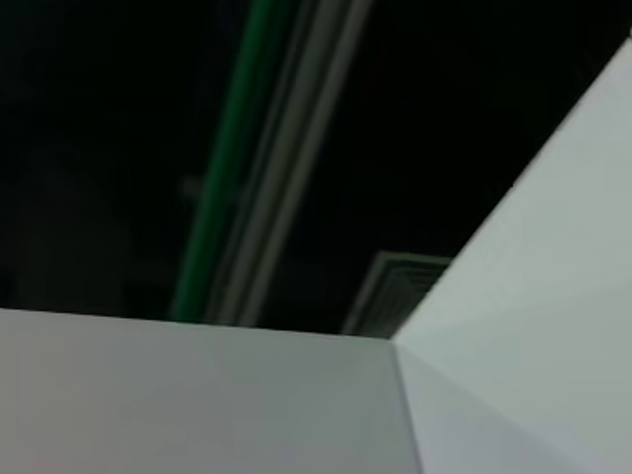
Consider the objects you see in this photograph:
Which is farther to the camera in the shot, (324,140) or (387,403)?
(324,140)

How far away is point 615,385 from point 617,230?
0.12 meters

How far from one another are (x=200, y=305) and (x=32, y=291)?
21.24 inches

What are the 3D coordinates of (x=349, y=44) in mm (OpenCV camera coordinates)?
(75, -424, 2374)

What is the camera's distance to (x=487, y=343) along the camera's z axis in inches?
35.64

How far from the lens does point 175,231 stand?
10.352 feet

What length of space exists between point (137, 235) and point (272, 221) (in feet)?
1.89

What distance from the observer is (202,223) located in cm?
284.4

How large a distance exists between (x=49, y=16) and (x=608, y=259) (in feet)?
7.20

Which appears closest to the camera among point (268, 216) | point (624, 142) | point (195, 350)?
point (624, 142)

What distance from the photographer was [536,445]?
81.0 cm

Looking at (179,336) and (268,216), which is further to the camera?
(268,216)

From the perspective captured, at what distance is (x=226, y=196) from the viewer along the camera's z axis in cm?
276.4

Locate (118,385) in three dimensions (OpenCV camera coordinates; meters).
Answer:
(-0.171, 0.130, 0.934)

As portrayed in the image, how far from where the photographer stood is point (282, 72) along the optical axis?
251.6 cm

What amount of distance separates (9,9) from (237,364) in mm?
1955

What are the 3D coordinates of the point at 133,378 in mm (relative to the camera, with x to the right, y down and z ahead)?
(-159, 125, 944)

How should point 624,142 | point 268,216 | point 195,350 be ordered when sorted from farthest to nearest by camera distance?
point 268,216, point 195,350, point 624,142

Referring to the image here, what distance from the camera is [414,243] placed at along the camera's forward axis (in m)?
3.14

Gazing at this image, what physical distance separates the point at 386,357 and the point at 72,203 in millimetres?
2168

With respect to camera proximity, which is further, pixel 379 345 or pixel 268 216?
pixel 268 216

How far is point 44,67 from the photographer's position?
2805 mm

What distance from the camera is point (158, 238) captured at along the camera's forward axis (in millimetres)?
3170
